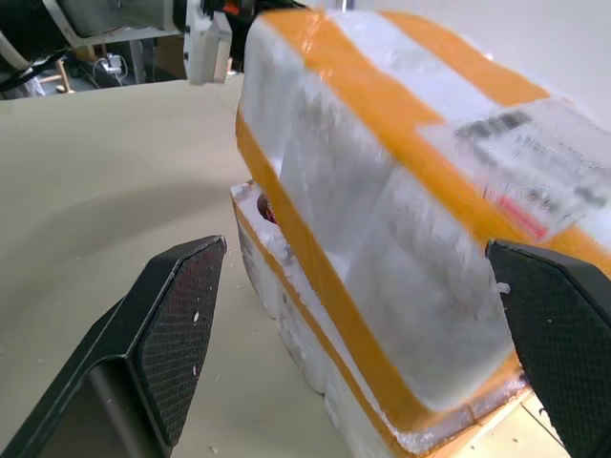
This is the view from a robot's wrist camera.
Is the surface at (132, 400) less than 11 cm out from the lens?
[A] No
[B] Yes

[B] Yes

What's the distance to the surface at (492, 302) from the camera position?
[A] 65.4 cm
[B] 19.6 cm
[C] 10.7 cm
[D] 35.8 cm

[C] 10.7 cm

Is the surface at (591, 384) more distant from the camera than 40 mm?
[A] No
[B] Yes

[B] Yes

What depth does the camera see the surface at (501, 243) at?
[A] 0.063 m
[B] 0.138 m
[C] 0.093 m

[C] 0.093 m

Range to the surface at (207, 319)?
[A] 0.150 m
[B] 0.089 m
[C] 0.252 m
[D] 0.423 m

[B] 0.089 m

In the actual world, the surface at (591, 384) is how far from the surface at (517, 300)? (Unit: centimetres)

2.5 cm

